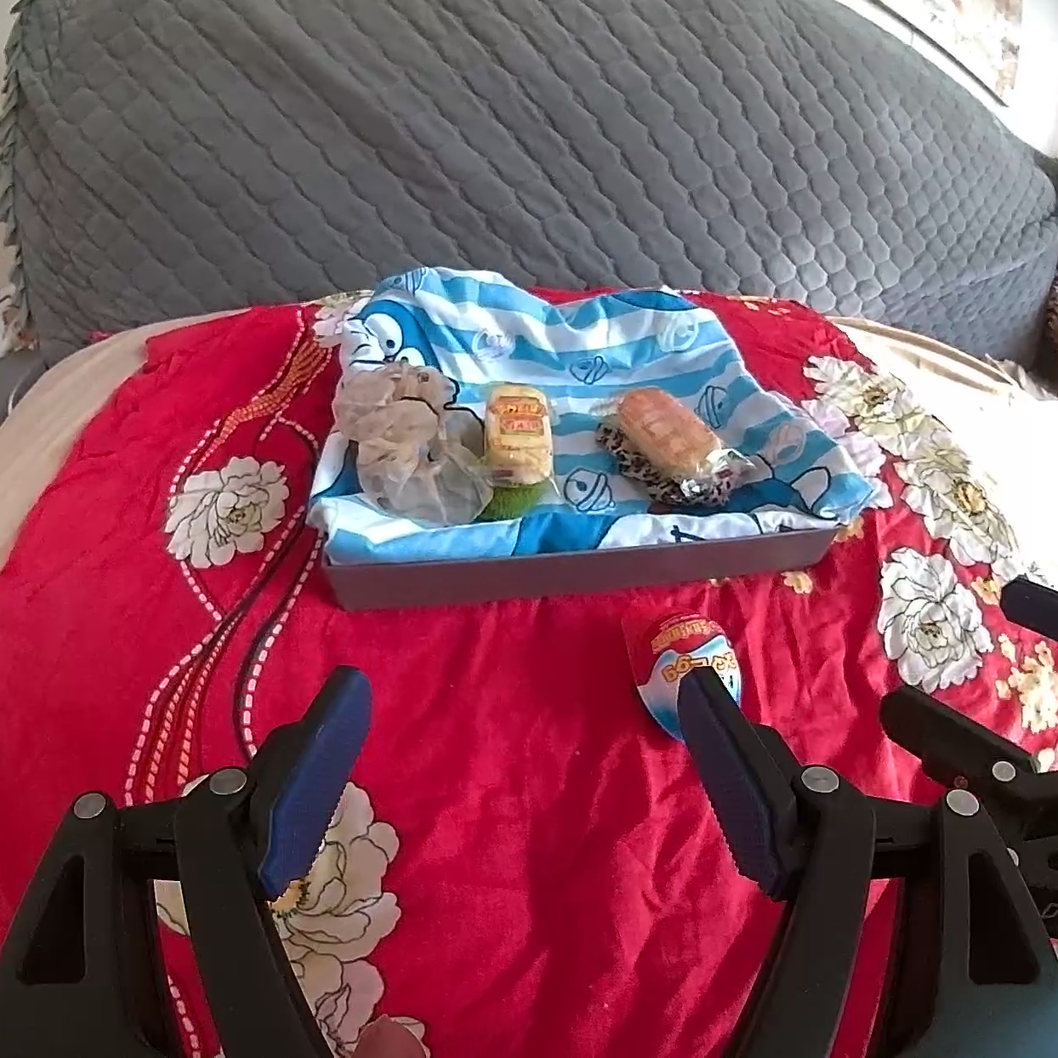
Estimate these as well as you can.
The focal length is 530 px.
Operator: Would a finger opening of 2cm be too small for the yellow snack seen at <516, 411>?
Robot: yes
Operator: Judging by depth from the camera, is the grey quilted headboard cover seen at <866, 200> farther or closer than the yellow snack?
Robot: farther
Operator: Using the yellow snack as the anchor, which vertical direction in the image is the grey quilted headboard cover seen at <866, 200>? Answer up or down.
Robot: up
